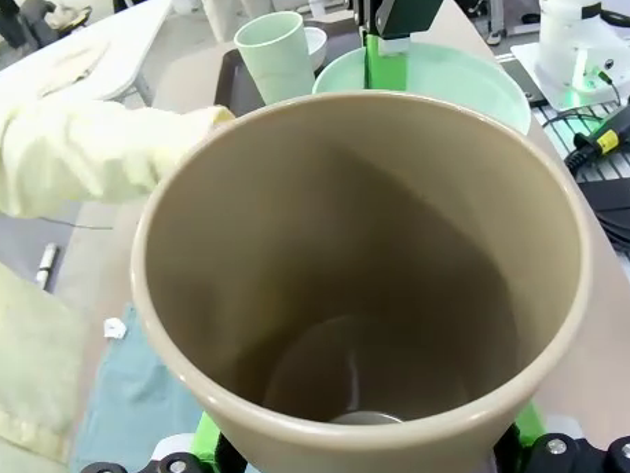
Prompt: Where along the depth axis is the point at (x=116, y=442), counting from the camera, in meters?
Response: In this image, the depth of the point at (x=116, y=442) is roughly 0.45m.

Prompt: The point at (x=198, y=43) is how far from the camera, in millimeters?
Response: The point at (x=198, y=43) lies at roughly 3242mm from the camera.

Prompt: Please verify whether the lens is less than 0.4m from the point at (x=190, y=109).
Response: Nope.

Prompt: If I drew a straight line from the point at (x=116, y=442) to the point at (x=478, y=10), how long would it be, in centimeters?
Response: The segment joining the point at (x=116, y=442) and the point at (x=478, y=10) has a length of 249cm.

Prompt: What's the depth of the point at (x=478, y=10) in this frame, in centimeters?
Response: Looking through the camera, the point at (x=478, y=10) is about 227cm away.

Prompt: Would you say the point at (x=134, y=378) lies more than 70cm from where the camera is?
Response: Nope.

